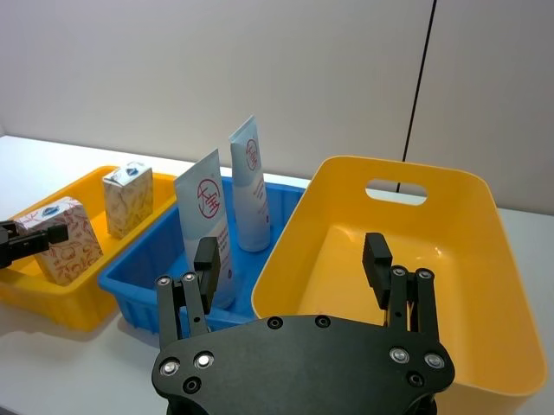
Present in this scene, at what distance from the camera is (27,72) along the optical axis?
0.731 m

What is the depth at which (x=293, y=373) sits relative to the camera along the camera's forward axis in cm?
10.7

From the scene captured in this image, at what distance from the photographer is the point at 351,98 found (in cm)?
54.4

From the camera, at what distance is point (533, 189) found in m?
0.515

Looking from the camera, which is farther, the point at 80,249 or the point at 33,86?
the point at 33,86

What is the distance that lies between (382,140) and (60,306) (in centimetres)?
50.0

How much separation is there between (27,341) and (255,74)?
1.589 feet

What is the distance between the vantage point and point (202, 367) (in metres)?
0.110

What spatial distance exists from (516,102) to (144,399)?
1.908 feet

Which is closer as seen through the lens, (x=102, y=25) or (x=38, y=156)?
(x=102, y=25)

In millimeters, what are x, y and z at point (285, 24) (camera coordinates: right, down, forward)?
(10, -277, 517)

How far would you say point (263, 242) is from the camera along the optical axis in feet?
1.500

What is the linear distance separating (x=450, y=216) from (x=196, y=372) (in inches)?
15.87

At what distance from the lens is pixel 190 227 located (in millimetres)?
301

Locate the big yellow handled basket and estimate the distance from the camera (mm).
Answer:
[485, 286], 325 mm

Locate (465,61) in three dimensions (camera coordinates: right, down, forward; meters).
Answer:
(0.258, -0.199, 0.466)

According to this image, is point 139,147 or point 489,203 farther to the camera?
point 139,147

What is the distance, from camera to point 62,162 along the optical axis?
0.713 m
